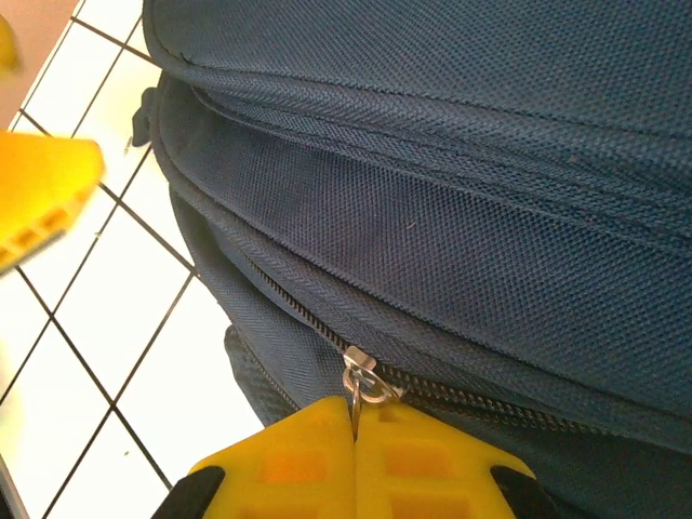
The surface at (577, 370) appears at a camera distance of 0.07 meters.
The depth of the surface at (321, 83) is 0.09 meters.
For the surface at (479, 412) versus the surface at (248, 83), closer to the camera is the surface at (479, 412).
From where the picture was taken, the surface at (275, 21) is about 0.11 meters away.
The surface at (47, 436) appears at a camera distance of 0.29 meters.
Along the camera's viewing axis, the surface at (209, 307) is 0.25 meters out.
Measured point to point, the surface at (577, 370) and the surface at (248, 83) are 0.10 meters apart.
